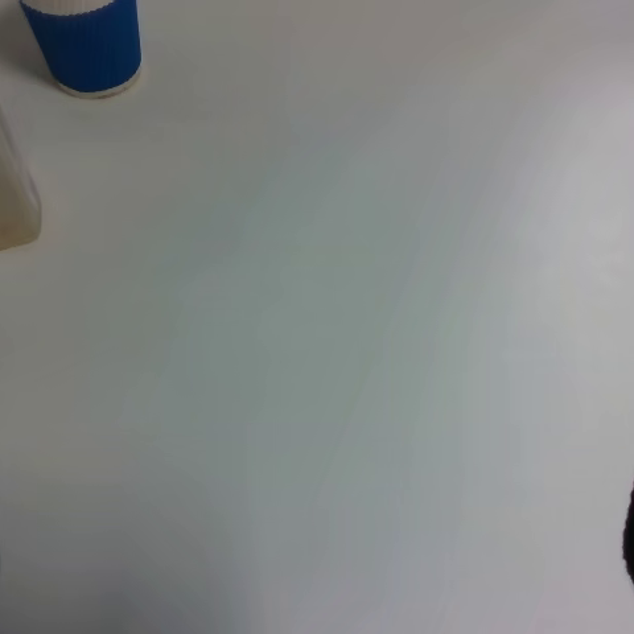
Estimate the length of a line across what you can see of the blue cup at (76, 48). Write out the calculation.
Actual span ~ 5.9 cm
Edges: (40, 48), (140, 48)
Apparent span = 140 - 40 = 100 px
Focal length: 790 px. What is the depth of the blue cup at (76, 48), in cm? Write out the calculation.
Depth = focal length * actual span / apparent span = 790 * 5.9 / 100 = 46.6 cm
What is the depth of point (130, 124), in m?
0.493
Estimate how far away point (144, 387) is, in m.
0.382
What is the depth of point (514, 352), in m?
0.395
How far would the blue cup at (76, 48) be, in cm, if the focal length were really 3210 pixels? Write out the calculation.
Depth = focal length * actual span / apparent span = 3210 * 5.9 / 100 = 189.4 cm
